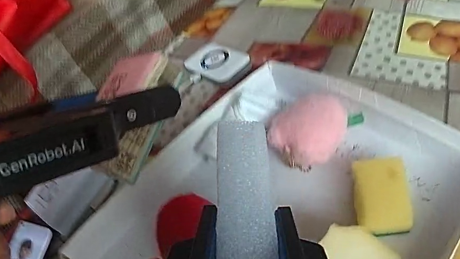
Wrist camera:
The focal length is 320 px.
In this photo, the way the fluffy pink ball must go, left or right, to reach the yellow rectangular sponge is right.
With the yellow rectangular sponge as the reference, the long grey foam strip lies to the left in the picture.
Pushing the yellow rectangular sponge to the long grey foam strip moves it, in depth from the camera, closer
Pushing the fluffy pink ball to the long grey foam strip moves it, in depth from the camera, closer
Looking at the image, the fluffy pink ball is positioned relative to the long grey foam strip in this vertical direction: up.
Vertical direction of the yellow rectangular sponge from the fluffy pink ball in the frame: down
